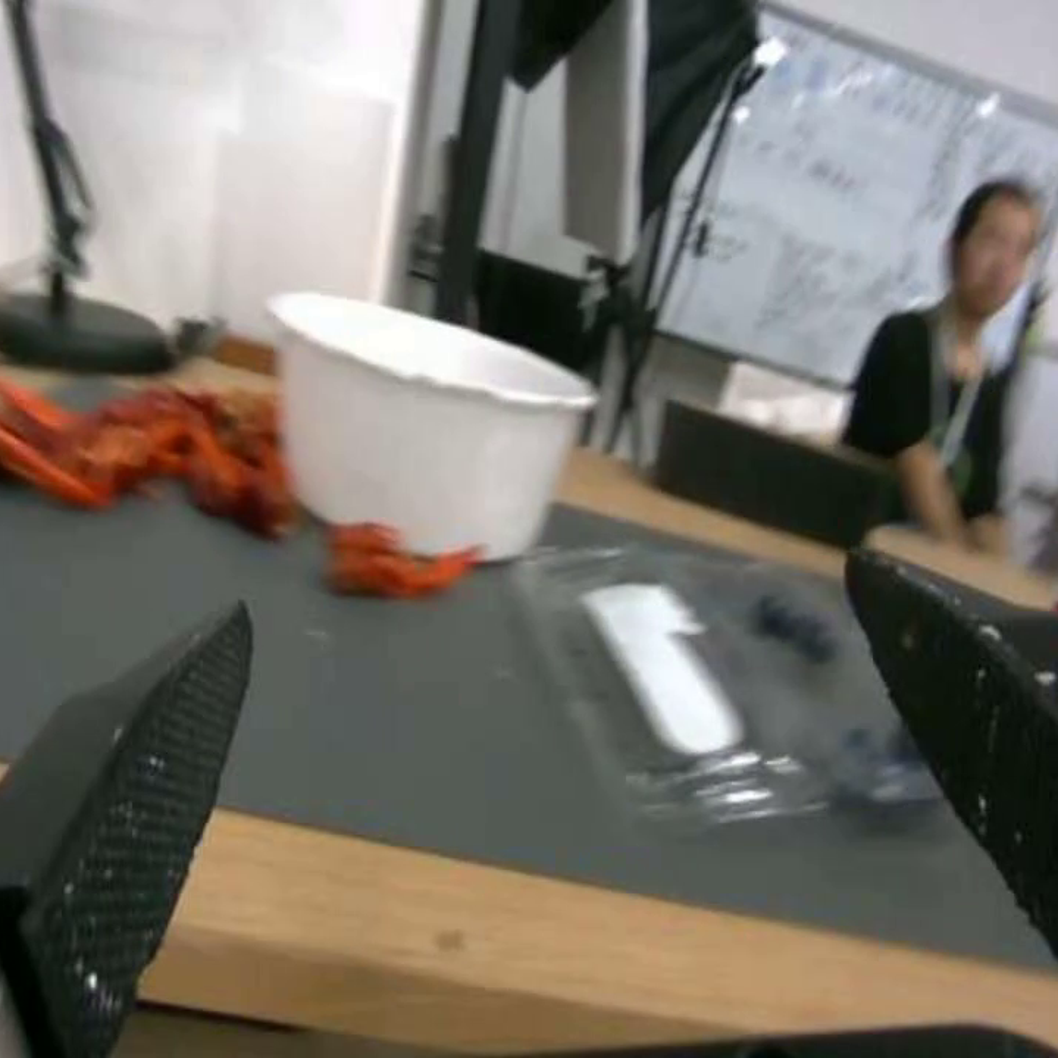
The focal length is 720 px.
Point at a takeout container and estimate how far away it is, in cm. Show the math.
Location: (434, 431)
Edge pixels: (282, 386), (558, 480)
Size in the image = sqrt((558 - 282)^2 + (480 - 386)^2) = 292 px
Actual size: about 18.2 cm
Depth = focal length * actual size / size in the image = 720 * 18.2 / 292 = 44.9 cm
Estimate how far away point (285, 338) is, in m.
0.44
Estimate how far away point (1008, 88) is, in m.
2.45
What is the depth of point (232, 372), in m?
0.72
